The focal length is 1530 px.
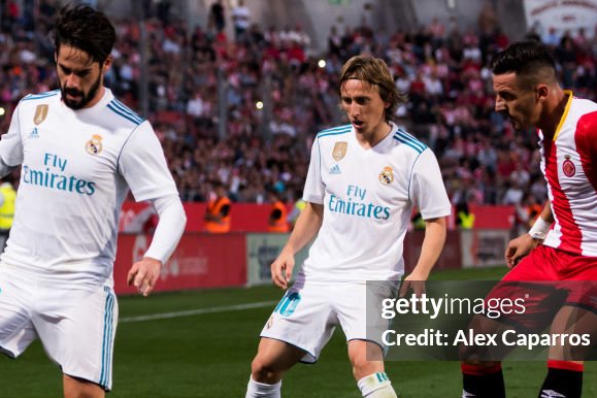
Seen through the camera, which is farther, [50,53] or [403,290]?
[50,53]

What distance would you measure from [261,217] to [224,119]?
20.4 feet

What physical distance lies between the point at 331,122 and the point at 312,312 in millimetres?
38306

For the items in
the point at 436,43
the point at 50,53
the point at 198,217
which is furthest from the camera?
the point at 436,43

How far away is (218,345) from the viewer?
1726cm

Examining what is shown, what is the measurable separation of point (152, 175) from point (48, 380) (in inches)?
283

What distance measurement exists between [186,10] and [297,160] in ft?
17.3

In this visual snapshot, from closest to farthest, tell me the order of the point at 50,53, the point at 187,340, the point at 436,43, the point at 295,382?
the point at 295,382
the point at 187,340
the point at 50,53
the point at 436,43

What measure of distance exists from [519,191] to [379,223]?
1462 inches

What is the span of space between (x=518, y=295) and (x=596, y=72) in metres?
44.0

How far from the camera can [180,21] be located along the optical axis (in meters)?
45.3

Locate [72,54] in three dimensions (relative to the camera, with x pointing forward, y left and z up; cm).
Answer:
(665, 98, 63)

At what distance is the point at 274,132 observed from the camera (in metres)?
44.3

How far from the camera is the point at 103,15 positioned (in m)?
6.82

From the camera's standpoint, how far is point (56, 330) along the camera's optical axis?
6.69 metres

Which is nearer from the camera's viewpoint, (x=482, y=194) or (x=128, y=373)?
(x=128, y=373)

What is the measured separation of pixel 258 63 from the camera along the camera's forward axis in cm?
4762

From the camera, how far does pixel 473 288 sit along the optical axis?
739cm

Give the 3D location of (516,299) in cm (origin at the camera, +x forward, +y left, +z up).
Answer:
(698, -99, -46)

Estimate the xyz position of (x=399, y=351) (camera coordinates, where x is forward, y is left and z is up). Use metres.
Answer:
(8.74, -0.58, -0.87)

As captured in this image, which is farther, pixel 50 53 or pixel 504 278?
pixel 50 53

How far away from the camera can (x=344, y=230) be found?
792cm

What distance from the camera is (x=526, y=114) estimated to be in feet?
23.0
